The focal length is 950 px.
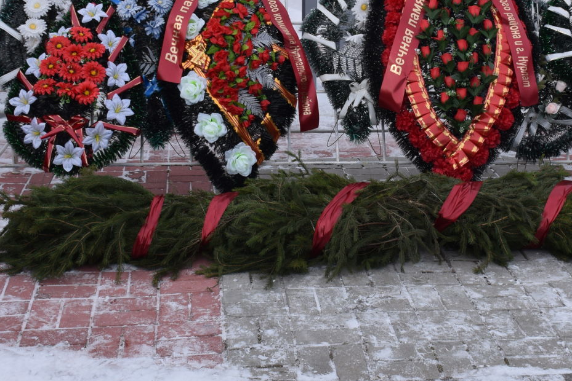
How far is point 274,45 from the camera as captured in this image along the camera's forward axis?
4582 millimetres

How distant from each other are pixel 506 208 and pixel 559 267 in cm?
35

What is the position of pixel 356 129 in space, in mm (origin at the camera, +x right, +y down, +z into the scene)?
(351, -304, 4684)

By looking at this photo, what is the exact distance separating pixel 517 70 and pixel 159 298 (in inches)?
76.2

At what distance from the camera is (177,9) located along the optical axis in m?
4.48

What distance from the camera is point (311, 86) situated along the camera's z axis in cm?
469

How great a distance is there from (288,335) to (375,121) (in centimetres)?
146

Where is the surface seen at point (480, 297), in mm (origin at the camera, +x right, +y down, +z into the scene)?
(794, 438, 3864)

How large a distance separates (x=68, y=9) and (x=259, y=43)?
0.93 m

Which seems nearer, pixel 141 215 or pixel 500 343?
pixel 500 343

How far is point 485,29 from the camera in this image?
4.37 meters

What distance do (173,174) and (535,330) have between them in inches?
96.4

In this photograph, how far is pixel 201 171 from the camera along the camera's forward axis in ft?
17.7

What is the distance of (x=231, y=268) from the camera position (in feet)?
13.3

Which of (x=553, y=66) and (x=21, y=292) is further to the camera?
(x=553, y=66)

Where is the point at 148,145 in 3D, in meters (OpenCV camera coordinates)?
(-0.86, -0.28, 6.00)

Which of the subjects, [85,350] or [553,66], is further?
[553,66]

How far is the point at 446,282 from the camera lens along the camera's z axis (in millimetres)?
4008

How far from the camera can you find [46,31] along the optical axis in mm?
4600

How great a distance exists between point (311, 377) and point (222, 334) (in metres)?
0.45

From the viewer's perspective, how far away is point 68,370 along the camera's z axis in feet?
10.8
